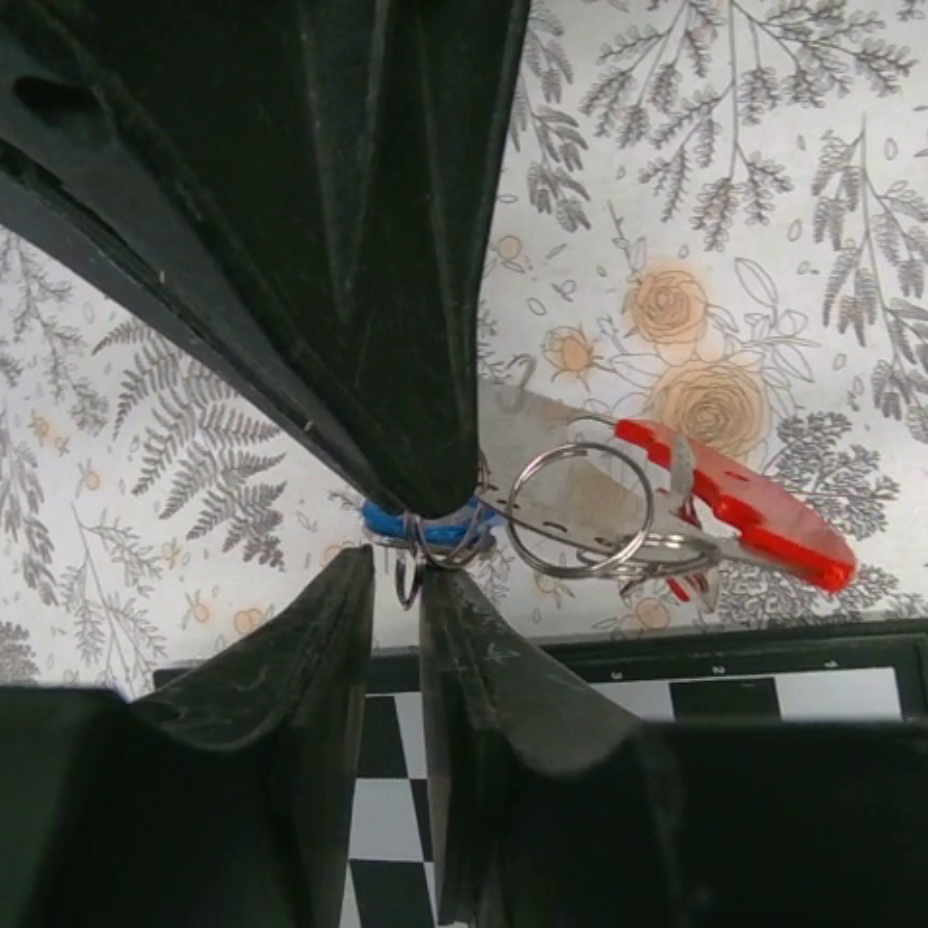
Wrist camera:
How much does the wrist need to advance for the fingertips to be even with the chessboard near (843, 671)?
about 0.044 meters
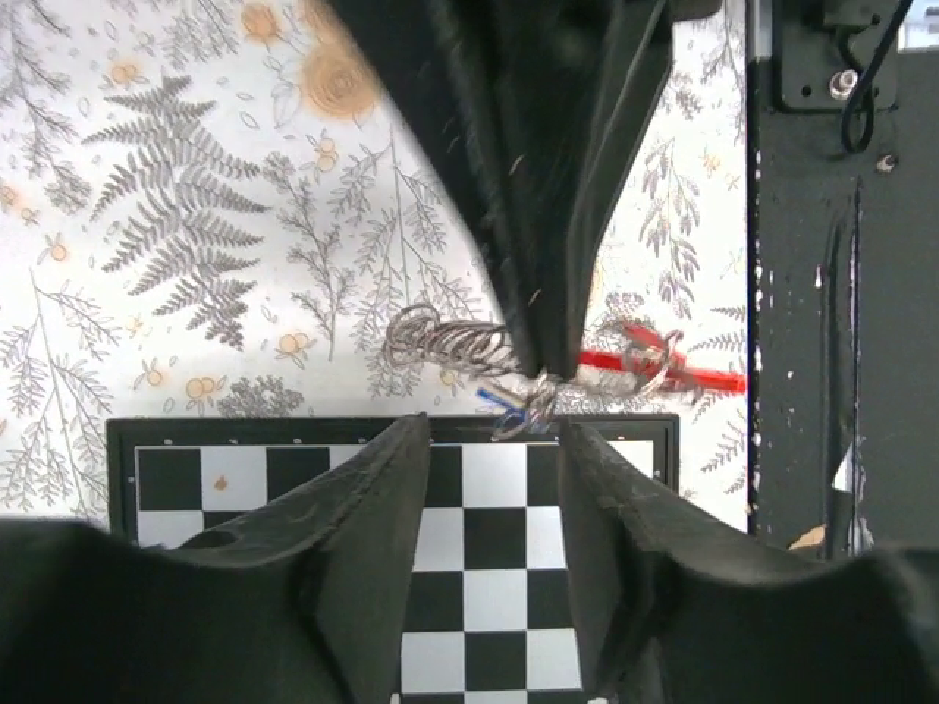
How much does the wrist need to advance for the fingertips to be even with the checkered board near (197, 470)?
about 0.093 meters
